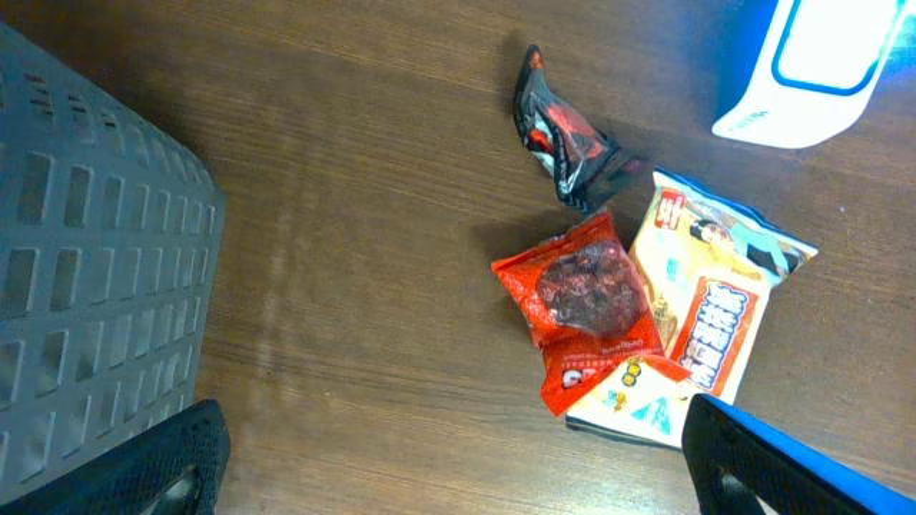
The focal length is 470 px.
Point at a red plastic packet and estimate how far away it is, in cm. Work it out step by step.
Pixel: (570, 279)
Edges: (547, 242), (608, 373)
Apparent size = sqrt((608 - 547)^2 + (373 - 242)^2) = 145 px
Physical size: about 11.2 cm
Distance = focal length * physical size / apparent size = 470 * 11.2 / 145 = 36.3 cm
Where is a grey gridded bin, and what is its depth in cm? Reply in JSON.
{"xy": [112, 202], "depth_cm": 22.2}
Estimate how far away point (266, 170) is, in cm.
38.8
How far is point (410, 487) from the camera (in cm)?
39.2
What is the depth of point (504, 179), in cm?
39.4
